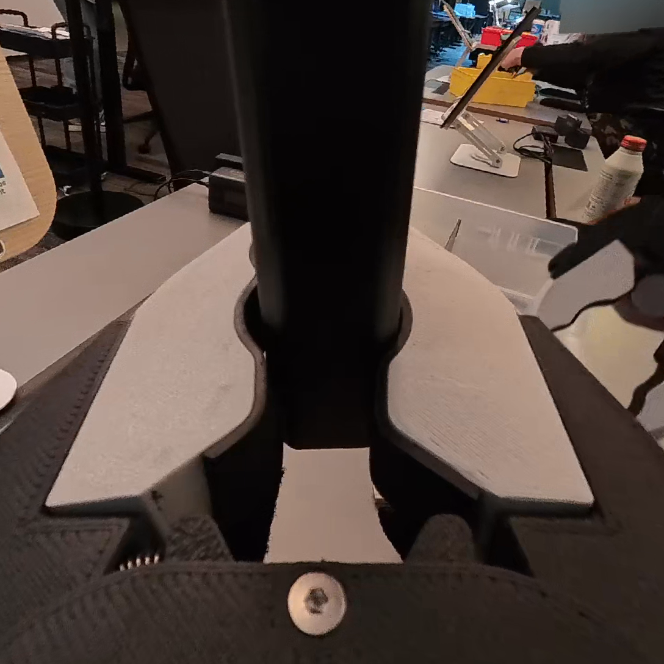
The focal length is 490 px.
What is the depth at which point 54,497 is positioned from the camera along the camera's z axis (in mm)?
68

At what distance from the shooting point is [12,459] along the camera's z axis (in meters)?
0.07

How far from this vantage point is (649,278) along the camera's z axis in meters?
0.28

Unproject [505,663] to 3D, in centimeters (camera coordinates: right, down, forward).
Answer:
(1.6, 3.0, 5.1)

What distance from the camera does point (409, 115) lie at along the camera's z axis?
0.190 feet

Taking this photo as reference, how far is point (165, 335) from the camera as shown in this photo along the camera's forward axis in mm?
90

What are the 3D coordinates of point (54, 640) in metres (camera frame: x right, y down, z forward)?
(-0.027, 0.029, 0.052)

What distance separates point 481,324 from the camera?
0.09 meters

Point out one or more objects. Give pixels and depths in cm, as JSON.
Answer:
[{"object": "wooden board", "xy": [22, 165], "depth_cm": 33.7}, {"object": "grey bench", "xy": [101, 278], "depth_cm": 54.0}]

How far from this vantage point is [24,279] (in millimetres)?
521

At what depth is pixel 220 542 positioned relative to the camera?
6.2cm
